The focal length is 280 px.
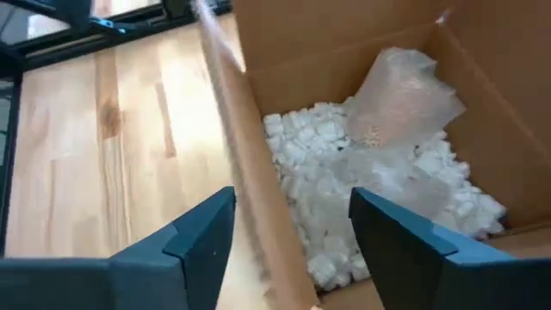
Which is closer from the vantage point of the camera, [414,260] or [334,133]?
[414,260]

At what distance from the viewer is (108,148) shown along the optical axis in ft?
1.509

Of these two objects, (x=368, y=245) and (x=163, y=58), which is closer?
(x=368, y=245)

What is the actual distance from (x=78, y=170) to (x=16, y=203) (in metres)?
0.103

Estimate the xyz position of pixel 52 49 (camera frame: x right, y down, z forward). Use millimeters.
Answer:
(-423, -202, 525)

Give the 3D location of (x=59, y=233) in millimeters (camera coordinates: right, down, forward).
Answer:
(-328, 118, 420)

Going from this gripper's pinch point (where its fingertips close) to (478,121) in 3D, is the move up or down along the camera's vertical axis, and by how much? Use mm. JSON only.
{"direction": "up", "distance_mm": 56}

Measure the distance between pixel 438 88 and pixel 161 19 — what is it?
1.655 feet

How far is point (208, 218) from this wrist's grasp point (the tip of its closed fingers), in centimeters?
4.3

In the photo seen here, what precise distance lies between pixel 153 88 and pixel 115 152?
5.17 inches

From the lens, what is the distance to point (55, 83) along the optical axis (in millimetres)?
521

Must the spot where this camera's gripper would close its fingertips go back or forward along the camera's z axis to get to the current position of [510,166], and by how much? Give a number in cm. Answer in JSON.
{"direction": "forward", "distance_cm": 17.1}

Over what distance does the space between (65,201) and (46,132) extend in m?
0.140

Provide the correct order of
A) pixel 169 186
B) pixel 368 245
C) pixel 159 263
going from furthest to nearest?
pixel 169 186 > pixel 368 245 > pixel 159 263

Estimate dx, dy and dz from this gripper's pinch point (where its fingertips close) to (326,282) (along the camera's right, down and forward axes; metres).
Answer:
(0.045, 0.119, 0.193)

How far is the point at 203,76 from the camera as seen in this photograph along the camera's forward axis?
0.501 m

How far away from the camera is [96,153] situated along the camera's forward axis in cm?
45.8

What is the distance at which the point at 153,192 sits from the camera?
42.9cm

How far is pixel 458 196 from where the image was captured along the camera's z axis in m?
0.314

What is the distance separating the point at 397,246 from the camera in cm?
7.6

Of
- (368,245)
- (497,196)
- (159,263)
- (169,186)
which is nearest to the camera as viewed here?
(159,263)

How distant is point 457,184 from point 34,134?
2.149 feet

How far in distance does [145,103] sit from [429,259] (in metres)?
0.512

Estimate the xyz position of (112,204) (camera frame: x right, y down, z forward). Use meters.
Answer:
(-0.251, 0.074, 0.427)

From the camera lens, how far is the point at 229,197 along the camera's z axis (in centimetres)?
9.5

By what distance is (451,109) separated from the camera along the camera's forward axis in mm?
321
